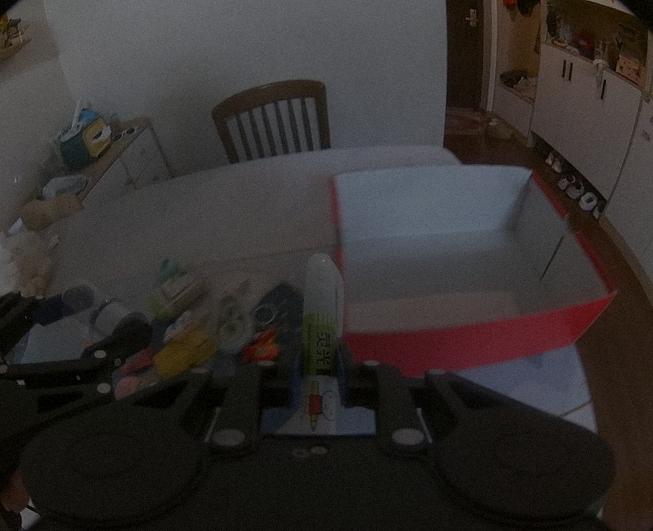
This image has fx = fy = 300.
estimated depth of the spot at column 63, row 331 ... 0.379 m
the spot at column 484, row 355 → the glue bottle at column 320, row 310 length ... 0.199 m
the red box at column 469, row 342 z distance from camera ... 0.221 m
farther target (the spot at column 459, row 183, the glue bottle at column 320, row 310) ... the spot at column 459, row 183
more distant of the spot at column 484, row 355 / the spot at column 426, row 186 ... the spot at column 426, row 186
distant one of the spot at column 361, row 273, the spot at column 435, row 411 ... the spot at column 361, row 273
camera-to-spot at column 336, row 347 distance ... 0.131 m
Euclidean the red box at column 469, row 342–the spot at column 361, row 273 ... 0.179 m
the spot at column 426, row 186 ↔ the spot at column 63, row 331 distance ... 0.611 m
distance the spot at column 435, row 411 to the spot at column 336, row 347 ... 0.061 m
